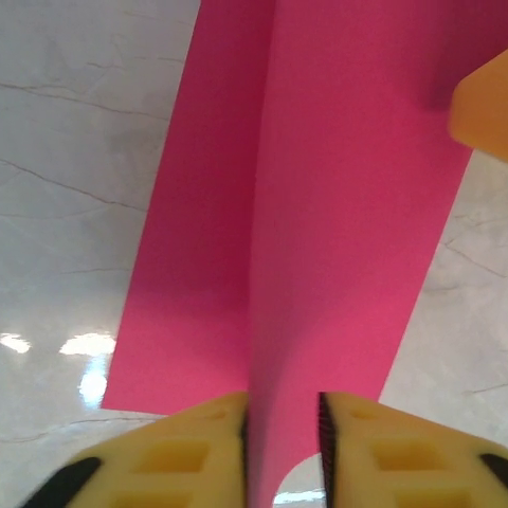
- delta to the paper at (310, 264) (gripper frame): right 0.7 centimetres, up 1.2 centimetres, forward 5.0 centimetres
